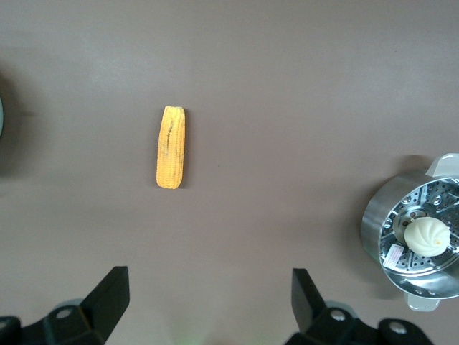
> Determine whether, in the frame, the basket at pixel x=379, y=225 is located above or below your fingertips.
The basket at pixel x=379, y=225 appears above the fingertips in the frame.
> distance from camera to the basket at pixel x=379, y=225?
Estimated at 50.2 cm.
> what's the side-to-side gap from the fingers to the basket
That's 28.4 cm right.
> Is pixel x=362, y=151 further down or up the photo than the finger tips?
In the photo, pixel x=362, y=151 appears further up.
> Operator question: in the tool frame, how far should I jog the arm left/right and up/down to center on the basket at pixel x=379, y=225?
Go 28.4 cm right and 7.3 cm down.
